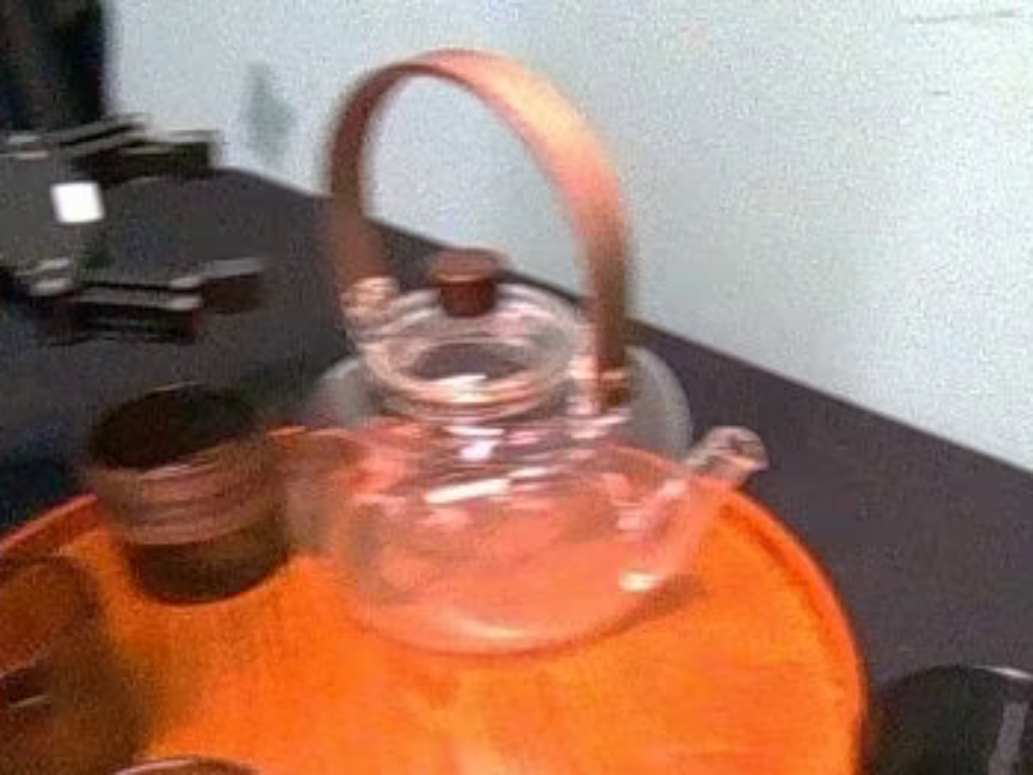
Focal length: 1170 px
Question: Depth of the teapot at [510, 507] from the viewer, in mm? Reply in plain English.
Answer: The z-distance from the camera to the teapot at [510, 507] is 373 mm.

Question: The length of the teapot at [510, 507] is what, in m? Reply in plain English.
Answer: The true length of the teapot at [510, 507], not its pixel size, is 0.187 m.

